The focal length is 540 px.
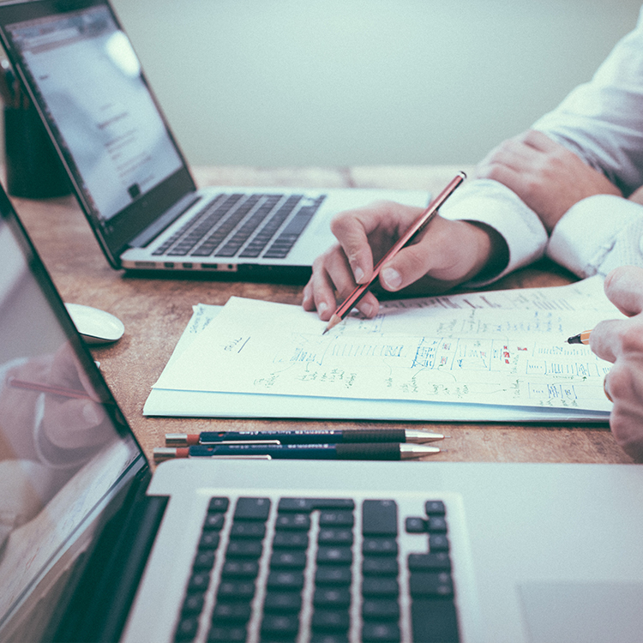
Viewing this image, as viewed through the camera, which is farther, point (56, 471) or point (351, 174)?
point (351, 174)

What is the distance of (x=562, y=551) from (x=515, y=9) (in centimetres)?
166

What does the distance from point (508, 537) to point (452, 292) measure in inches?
13.5

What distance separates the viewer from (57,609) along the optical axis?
248 millimetres

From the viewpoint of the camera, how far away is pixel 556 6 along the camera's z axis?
4.88 ft

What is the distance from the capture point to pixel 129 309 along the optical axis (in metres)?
0.58

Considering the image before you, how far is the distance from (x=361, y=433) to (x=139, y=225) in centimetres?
47

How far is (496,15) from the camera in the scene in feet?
5.04

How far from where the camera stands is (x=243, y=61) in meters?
1.71

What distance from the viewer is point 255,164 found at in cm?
186

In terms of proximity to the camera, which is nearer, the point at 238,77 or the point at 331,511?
the point at 331,511

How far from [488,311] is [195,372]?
286 mm

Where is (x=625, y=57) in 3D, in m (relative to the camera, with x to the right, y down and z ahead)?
(0.42, -0.37, 0.75)

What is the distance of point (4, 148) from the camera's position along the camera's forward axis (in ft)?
2.92

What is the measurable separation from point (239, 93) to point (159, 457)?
164 centimetres

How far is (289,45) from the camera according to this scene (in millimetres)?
1668

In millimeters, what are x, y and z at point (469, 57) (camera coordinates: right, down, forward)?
(445, -796, 1609)

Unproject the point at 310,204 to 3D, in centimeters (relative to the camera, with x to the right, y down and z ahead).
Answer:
(-2, -18, 80)

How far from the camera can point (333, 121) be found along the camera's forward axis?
176 cm

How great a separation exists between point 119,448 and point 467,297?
382 mm

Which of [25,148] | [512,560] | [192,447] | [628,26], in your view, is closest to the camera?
[512,560]

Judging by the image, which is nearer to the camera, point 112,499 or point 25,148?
point 112,499

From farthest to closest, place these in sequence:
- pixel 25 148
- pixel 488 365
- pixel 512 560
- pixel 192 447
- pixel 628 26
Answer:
pixel 628 26 → pixel 25 148 → pixel 488 365 → pixel 192 447 → pixel 512 560
